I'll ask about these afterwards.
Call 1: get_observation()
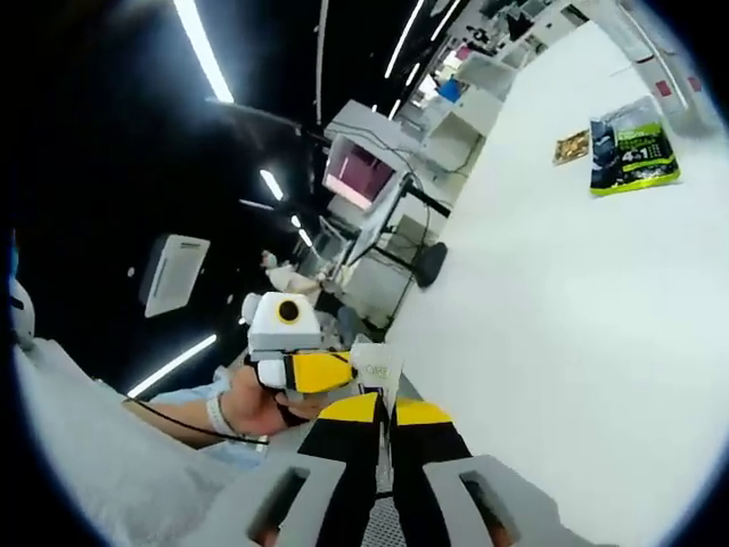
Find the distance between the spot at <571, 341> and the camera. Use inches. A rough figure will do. 5 inches.
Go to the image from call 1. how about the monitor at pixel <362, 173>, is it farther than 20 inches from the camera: Yes.
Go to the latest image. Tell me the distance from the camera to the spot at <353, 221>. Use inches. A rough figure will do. 206 inches.
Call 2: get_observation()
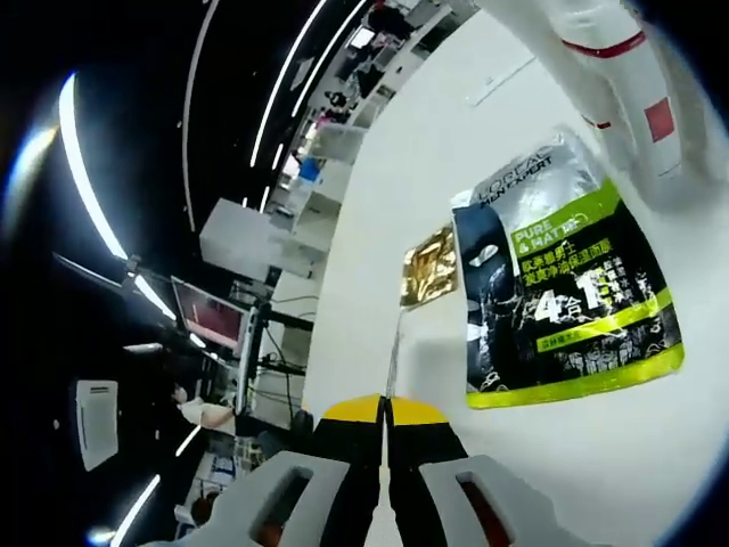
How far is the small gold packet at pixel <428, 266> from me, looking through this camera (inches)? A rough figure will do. 8 inches.
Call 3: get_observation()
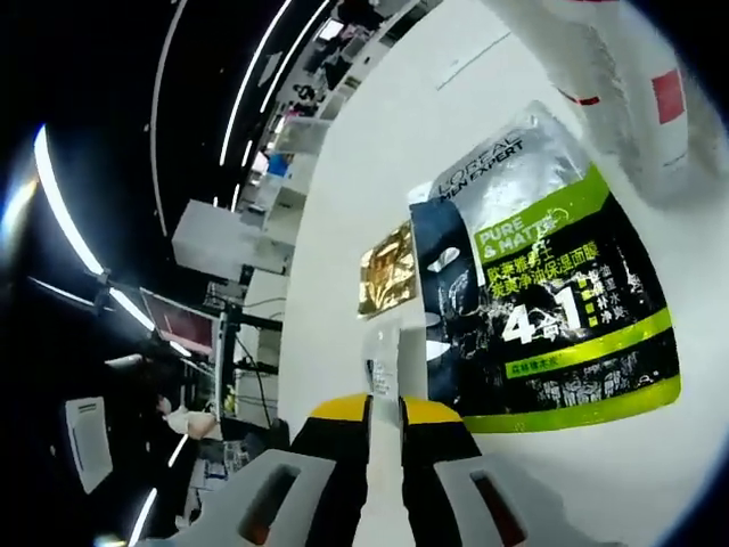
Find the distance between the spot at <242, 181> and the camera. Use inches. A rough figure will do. 182 inches.
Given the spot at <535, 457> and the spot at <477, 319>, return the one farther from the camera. The spot at <477, 319>.
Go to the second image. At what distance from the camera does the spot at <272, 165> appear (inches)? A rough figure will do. 190 inches.
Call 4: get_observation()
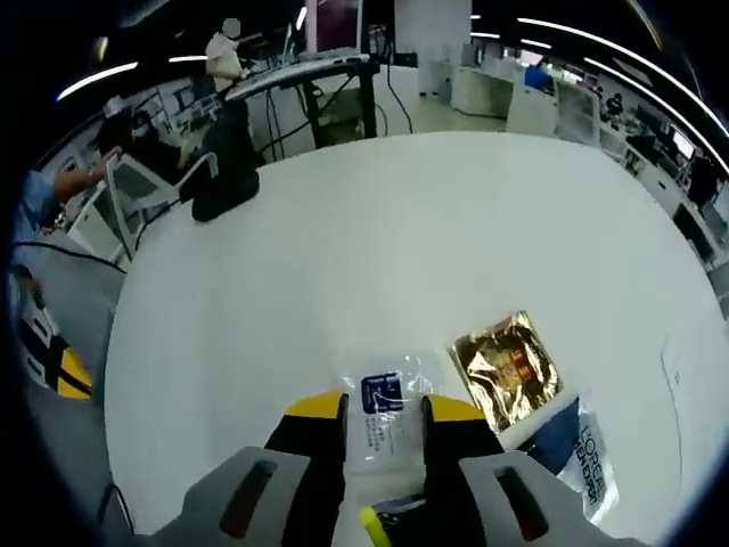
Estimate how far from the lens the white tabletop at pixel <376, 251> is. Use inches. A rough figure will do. 7 inches.
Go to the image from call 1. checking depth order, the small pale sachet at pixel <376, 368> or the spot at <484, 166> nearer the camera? The small pale sachet at pixel <376, 368>.
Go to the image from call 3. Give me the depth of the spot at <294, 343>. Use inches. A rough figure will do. 14 inches.
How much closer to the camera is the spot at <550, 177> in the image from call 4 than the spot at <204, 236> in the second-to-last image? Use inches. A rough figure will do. 121 inches.
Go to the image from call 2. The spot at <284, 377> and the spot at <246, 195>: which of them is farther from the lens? The spot at <246, 195>.
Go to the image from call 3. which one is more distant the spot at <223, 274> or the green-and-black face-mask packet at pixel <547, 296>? The spot at <223, 274>.
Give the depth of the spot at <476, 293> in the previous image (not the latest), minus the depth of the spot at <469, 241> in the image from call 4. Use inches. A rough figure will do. -3 inches.
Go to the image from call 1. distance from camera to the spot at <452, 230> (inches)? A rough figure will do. 19 inches.
